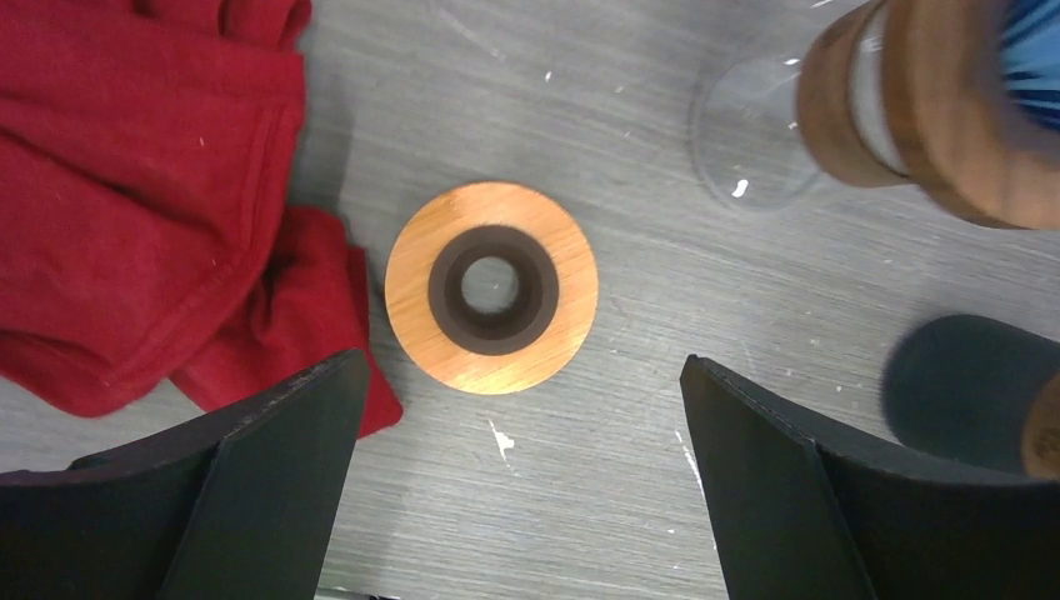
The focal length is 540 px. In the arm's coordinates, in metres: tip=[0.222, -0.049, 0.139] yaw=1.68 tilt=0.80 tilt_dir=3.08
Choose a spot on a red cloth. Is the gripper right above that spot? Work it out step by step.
Red cloth: pixel (126, 188)
Going straight down, the gripper lands at: (484, 317)
Gap right in the image ≈ -0.141 m
Gap up in the image ≈ 0.058 m
Image right, in the arm's axes = (cos(yaw), sin(yaw)) = (cos(1.68), sin(1.68)) = (-0.109, 0.994)
Image up, in the arm's axes = (-sin(yaw), cos(yaw)) = (-0.994, -0.109)
Move = gap right * image right + gap up * image up = -0.141 * (-0.109, 0.994) + 0.058 * (-0.994, -0.109) = (-0.042, -0.146) m
New position = tip + move = (0.222, -0.049) + (-0.042, -0.146) = (0.180, -0.195) m
Distance to move = sqrt((-0.042)^2 + (-0.146)^2) = 0.152 m
Lined up (within 0.02 m)? 0.152 >= 0.02, so no
